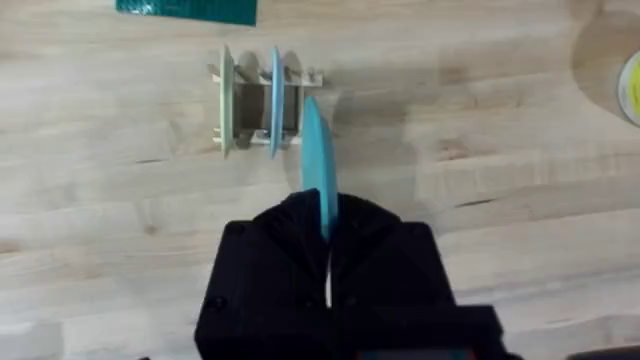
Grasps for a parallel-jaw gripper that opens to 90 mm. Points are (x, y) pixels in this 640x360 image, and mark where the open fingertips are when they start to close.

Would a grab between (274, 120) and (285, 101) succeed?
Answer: No

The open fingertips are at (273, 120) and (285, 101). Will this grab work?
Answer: No

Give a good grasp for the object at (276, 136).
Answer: [[264, 103], [294, 104]]

